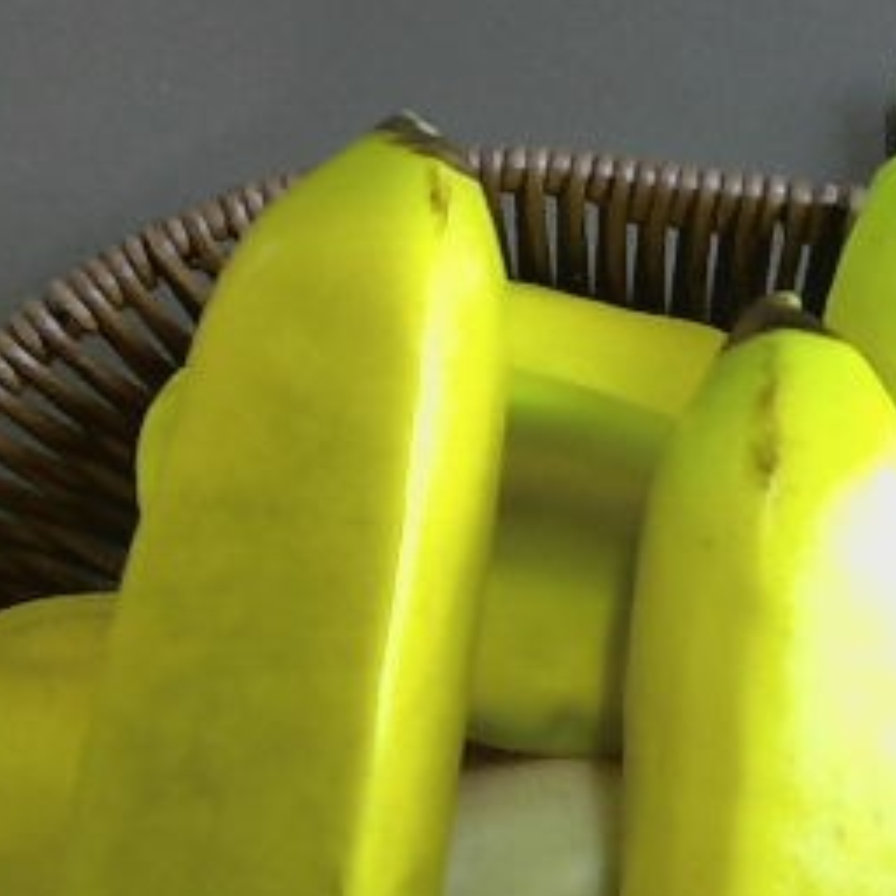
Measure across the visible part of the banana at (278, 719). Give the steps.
Actual size ~ 4.1 cm
Opposite edges: (95, 699), (460, 739)
Apparent size = sqrt((460 - 95)**2 + (739 - 699)**2) = 367 px
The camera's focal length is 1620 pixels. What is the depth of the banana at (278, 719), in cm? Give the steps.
Distance from the camera = focal length * actual size / apparent size = 1620 * 4.1 / 367 = 18.1 cm
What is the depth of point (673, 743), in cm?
17.9
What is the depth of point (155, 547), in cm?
18.1
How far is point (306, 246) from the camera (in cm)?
18.4
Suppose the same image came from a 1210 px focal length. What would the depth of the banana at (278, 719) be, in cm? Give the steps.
Distance from the camera = focal length * actual size / apparent size = 1210 * 4.1 / 367 = 13.5 cm
